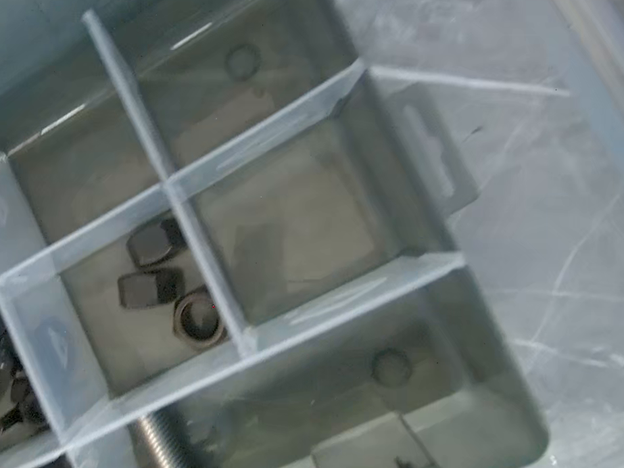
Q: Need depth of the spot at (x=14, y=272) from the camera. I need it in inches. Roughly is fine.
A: 6 inches.
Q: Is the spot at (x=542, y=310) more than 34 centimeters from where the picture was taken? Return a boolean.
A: False
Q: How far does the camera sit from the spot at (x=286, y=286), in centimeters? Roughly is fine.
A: 21 centimeters.
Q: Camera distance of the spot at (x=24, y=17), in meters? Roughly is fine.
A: 0.20 meters.
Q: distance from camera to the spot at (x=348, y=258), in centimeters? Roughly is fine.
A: 21 centimeters.
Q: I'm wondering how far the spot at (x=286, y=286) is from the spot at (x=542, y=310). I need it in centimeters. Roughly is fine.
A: 10 centimeters.
